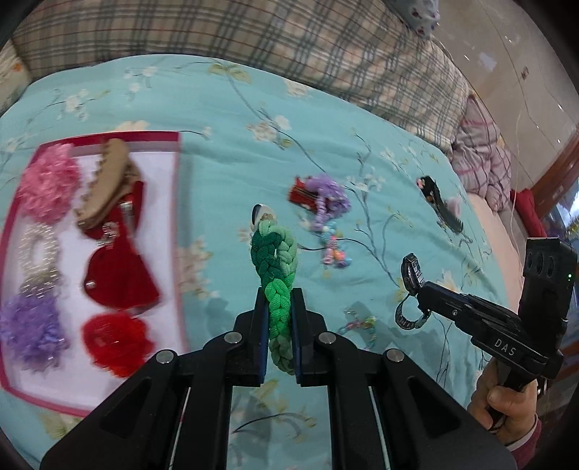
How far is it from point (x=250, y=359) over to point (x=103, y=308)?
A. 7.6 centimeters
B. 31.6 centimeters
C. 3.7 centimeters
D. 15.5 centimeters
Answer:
D.
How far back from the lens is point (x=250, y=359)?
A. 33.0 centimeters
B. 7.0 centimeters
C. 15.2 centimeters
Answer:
B.
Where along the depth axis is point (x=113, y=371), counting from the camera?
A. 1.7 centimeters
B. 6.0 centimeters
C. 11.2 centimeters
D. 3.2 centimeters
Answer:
C.
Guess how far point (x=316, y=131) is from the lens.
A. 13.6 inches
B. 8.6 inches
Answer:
A.
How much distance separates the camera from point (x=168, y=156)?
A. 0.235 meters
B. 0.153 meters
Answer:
A.
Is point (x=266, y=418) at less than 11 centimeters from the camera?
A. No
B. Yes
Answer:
A.
